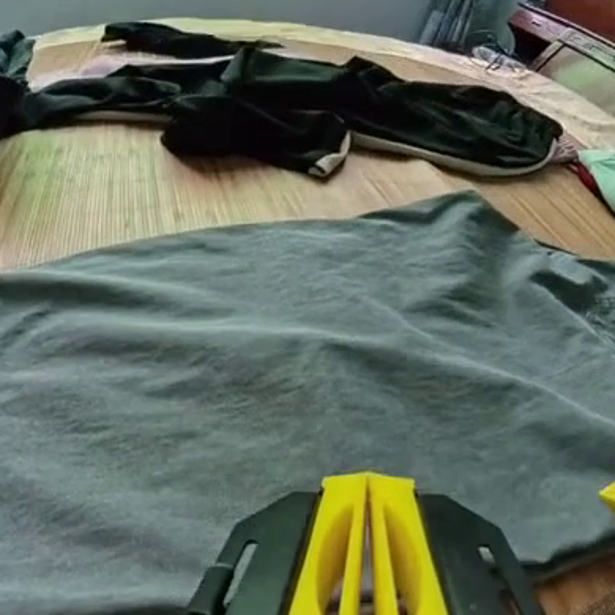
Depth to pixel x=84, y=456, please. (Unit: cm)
Approx. 23.4 cm
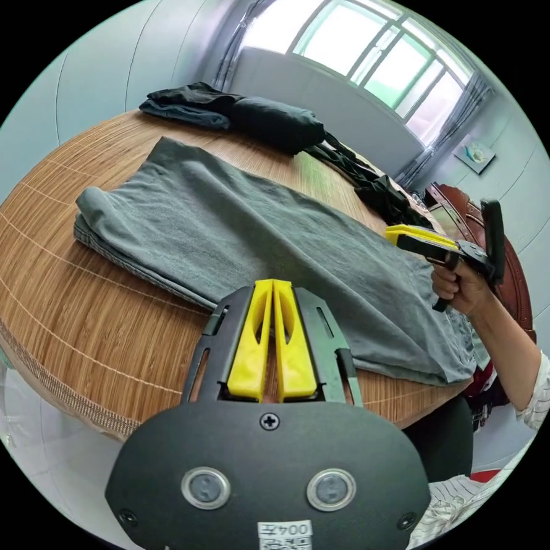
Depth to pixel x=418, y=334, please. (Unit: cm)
Approx. 26.6 cm
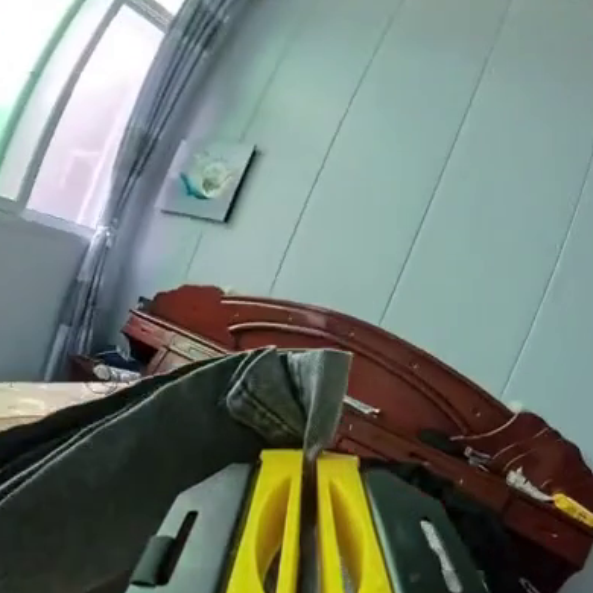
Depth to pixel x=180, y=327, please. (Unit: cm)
Approx. 227.8 cm
